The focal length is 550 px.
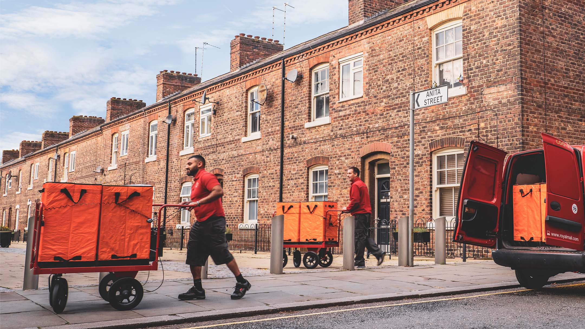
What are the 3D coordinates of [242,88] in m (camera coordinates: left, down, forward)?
(2.03, -3.09, 22.25)

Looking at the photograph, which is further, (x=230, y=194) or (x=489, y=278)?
(x=230, y=194)

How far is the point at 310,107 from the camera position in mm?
18859

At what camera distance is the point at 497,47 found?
13.4 metres

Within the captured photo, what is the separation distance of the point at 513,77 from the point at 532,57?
0.81 metres

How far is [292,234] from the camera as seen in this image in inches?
458

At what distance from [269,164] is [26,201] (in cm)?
3165

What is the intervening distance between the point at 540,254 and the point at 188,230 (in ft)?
61.7

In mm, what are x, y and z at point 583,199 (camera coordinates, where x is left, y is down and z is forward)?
(-3950, 478, 7430)

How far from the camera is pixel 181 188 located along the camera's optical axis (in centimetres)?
2541

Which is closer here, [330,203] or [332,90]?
[330,203]

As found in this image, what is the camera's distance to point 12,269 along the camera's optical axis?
481 inches

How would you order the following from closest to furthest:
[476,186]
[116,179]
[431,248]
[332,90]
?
[476,186] < [431,248] < [332,90] < [116,179]

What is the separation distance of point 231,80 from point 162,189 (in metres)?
7.25

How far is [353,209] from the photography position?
11.1 metres

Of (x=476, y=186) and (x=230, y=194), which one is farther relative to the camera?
(x=230, y=194)

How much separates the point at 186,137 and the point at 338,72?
1040cm

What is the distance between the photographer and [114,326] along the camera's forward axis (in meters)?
5.47

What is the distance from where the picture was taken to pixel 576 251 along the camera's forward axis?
7.27m

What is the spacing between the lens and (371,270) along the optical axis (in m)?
10.6

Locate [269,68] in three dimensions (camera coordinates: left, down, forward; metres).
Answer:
(0.88, -3.65, 20.88)

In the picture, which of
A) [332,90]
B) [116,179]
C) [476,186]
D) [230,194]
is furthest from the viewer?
[116,179]

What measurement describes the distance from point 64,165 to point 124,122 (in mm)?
10573
